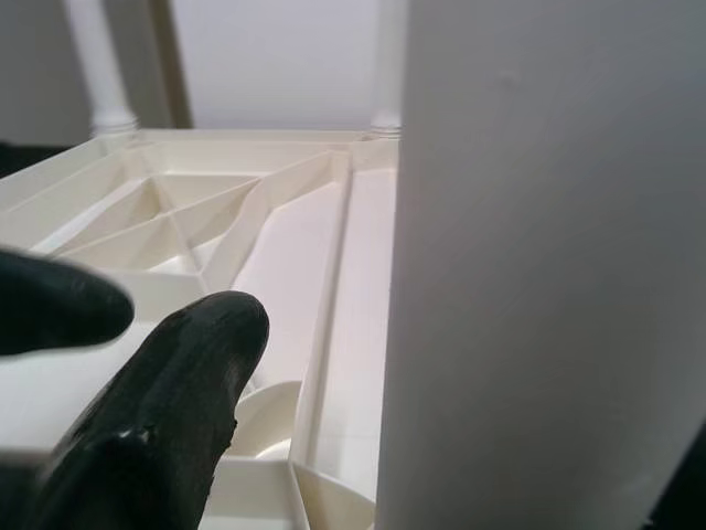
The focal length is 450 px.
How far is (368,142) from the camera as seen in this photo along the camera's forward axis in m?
0.495

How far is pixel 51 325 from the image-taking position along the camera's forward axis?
0.102 meters

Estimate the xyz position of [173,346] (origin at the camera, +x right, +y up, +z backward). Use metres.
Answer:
(-0.028, -0.014, -0.070)

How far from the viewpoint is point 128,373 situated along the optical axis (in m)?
0.065

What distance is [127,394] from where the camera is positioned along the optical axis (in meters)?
0.061

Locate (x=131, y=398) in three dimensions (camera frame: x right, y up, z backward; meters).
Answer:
(-0.030, -0.019, -0.060)

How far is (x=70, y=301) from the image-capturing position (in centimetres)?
10.2

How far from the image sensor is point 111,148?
1.611 feet

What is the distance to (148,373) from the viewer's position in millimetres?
64

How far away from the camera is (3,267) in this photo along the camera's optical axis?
0.321 ft

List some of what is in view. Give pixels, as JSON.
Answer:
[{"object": "leg", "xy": [539, 265]}]
